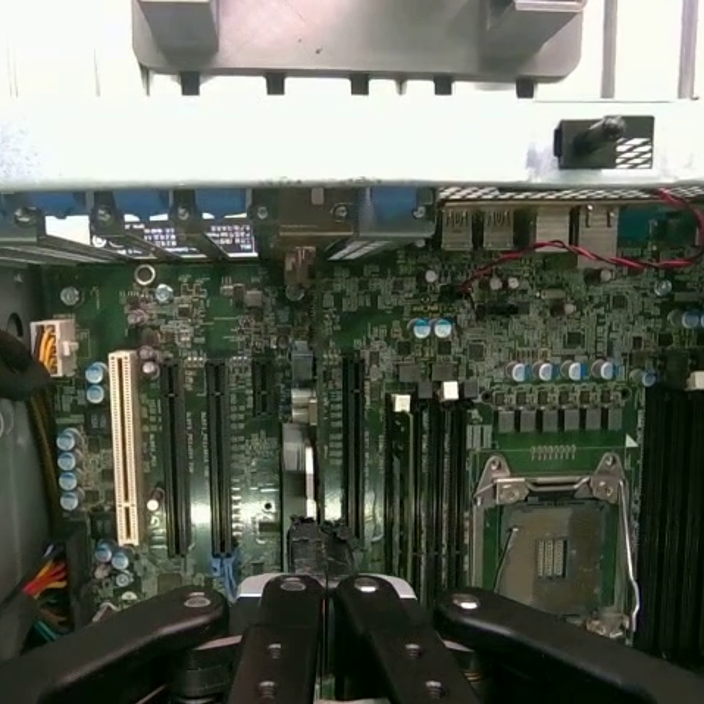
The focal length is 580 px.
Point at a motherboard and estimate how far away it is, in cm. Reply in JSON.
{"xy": [444, 400], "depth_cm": 25.1}
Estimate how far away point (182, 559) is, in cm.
27.1
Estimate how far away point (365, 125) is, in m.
0.108
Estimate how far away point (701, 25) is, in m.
0.277
